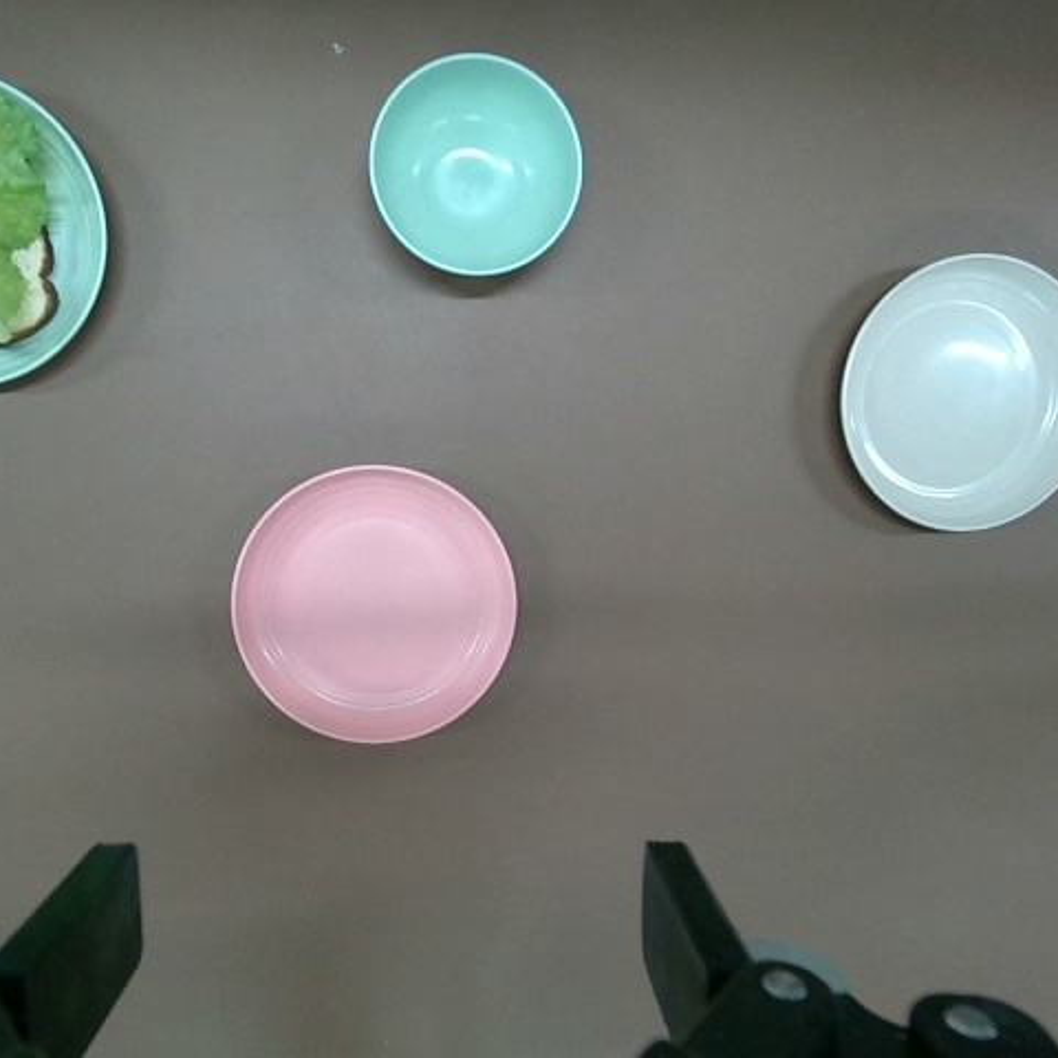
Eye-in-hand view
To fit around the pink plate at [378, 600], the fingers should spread 20 cm.
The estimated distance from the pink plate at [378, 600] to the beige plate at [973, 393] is 46 cm.
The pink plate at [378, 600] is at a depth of 62 cm.
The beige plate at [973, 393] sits 62 cm from the camera.
